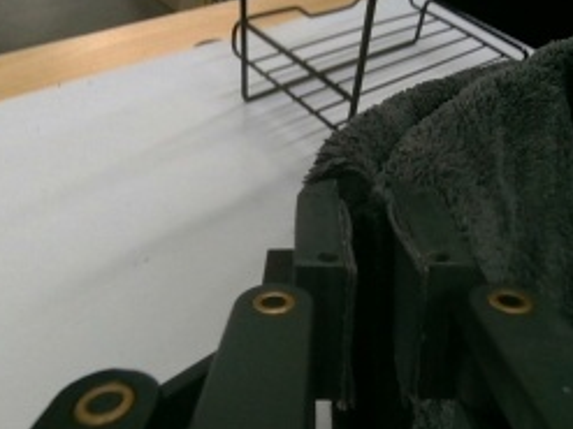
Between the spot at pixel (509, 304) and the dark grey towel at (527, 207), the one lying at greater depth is the dark grey towel at (527, 207).
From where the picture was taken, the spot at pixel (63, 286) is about 25.3 centimetres away.
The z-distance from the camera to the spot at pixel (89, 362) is 22.7 centimetres.
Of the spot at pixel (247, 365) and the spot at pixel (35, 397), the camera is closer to the spot at pixel (247, 365).
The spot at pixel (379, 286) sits 9.1 centimetres from the camera.
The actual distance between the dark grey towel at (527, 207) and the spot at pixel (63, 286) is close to 21.4 centimetres.
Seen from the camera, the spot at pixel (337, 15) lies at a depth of 49.5 centimetres.
